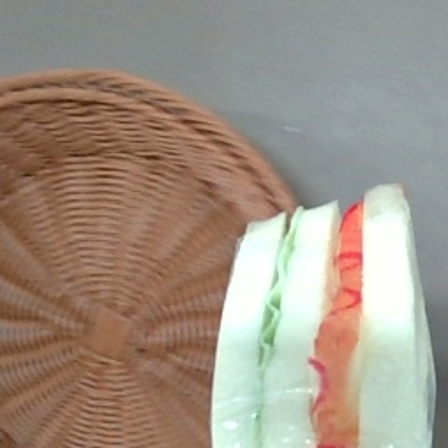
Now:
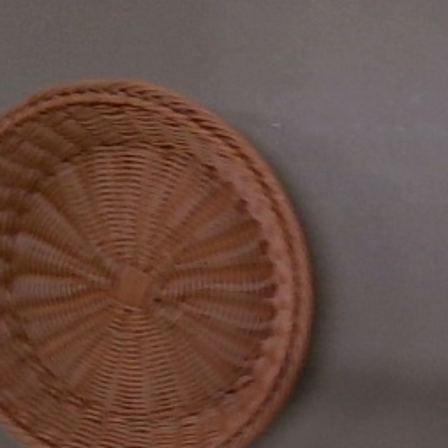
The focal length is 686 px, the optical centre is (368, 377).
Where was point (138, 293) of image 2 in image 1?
[116, 342]
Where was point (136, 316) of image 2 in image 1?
[114, 370]
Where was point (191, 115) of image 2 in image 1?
[182, 115]
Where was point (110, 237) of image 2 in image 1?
[82, 270]
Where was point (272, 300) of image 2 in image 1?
hidden
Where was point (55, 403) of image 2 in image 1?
out of view
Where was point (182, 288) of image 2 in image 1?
[172, 335]
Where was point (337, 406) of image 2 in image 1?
out of view
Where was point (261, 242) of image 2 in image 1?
hidden
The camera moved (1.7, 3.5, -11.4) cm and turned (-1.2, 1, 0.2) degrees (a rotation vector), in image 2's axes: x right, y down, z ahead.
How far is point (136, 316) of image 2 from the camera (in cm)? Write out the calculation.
In image 1: (114, 370)
Lens distortion: small
With the camera's turn undone = (114, 370) rotated by (1.2, -1, -0.2) degrees = (100, 356)
Shift in y = 356 - 316 = 40 px
Pixels from centre = 356 - 377 = -21 px
Depth = (focal length * move down - pixels from centre * move ahead) / shift = (686 * 3.5 - (-21) * (-11.4)) / 40 = (2401 - 239.4) / 40 = 2161.6 / 40 = 54.0 cm
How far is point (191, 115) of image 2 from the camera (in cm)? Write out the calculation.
In image 1: (182, 115)
Lens distortion: small
With the camera's turn undone = (182, 115) rotated by (1.2, -1, -0.2) degrees = (167, 98)
Shift in x = 167 - 191 = -24 px
Pixels from centre = 167 - 368 = -201 px
Depth = (focal length * move right - pixels from centre * move ahead) / shift = (686 * 1.7 - (-201) * (-11.4)) / (-24) = (1166.2 - 2291.4) / (-24) = -1125.2 / (-24) = 46.9 cm
